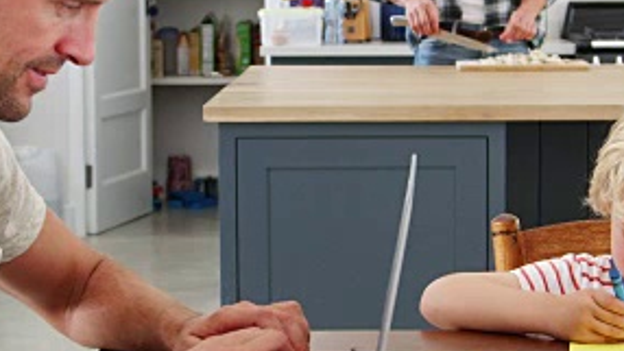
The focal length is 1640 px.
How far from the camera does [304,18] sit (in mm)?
5905

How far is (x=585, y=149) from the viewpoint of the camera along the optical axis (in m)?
4.03

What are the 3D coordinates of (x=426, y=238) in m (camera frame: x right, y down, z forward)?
(0.26, 0.14, 3.66)

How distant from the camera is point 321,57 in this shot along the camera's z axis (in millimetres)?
5911

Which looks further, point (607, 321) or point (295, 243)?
point (295, 243)

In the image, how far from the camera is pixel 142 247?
695 centimetres

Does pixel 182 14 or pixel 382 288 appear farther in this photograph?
pixel 182 14

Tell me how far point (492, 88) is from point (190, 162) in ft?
15.0

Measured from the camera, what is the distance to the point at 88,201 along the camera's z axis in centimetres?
718

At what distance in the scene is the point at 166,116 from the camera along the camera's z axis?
841cm

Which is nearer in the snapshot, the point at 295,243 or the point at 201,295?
the point at 295,243

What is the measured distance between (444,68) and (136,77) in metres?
3.36

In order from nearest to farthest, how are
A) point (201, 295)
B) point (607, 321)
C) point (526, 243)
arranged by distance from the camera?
point (607, 321) → point (526, 243) → point (201, 295)

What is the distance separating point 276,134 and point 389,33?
271 cm

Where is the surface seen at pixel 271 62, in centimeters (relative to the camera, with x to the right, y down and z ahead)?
(-15, -42, 602)

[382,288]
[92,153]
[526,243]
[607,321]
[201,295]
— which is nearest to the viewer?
[607,321]

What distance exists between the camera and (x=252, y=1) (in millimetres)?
8346

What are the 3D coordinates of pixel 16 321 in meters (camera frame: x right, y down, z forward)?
(-1.00, 0.49, 5.61)

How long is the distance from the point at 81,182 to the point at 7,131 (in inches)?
15.1

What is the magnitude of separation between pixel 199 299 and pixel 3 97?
436 centimetres

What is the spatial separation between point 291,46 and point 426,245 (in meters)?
2.35

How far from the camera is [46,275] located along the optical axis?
1907 mm

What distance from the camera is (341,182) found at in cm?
363
